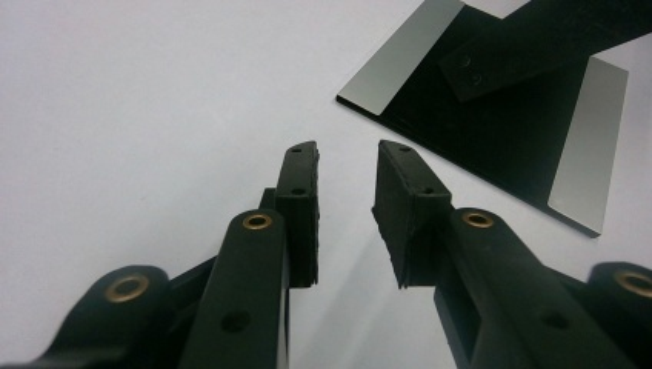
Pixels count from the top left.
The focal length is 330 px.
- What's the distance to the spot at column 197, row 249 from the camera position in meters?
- That's 0.148 m.
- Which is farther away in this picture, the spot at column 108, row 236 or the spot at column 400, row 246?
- It would be the spot at column 108, row 236.
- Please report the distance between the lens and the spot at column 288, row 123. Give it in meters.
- Roughly 0.192 m from the viewpoint.
